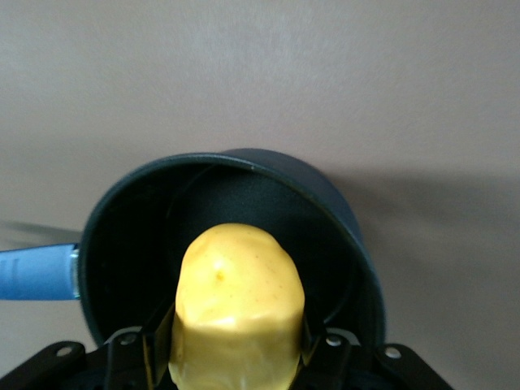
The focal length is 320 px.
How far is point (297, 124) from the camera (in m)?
0.21
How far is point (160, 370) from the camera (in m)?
0.12
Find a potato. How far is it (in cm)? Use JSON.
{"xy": [237, 305], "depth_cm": 13.1}
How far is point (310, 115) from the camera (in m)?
0.21
